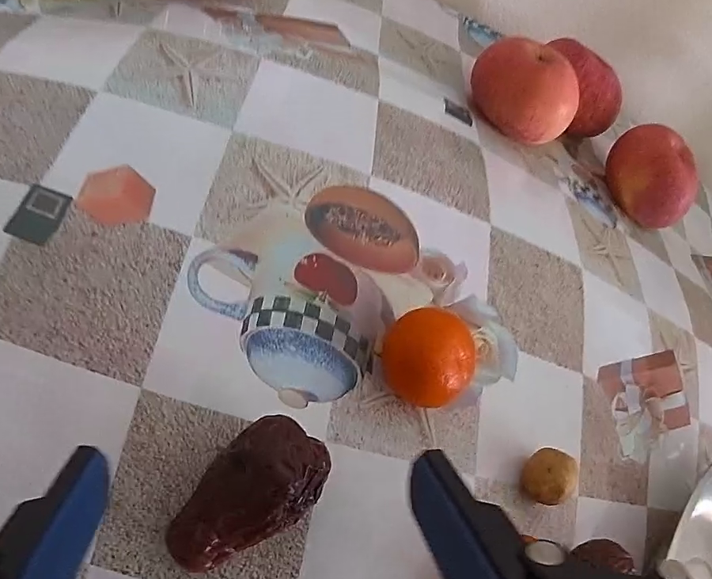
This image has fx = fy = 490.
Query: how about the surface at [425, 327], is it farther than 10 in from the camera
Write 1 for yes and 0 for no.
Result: 0
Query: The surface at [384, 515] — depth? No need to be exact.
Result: About 7 in.
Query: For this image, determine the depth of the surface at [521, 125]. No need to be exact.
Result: About 12 in.
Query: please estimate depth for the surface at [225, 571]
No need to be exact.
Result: About 5 in.
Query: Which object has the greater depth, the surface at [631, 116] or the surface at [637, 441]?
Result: The surface at [631, 116].
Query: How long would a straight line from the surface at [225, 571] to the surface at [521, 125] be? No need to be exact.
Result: About 12 in.
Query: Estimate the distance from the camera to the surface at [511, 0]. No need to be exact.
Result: About 15 in.
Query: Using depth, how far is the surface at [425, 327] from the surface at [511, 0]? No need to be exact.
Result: About 14 in.
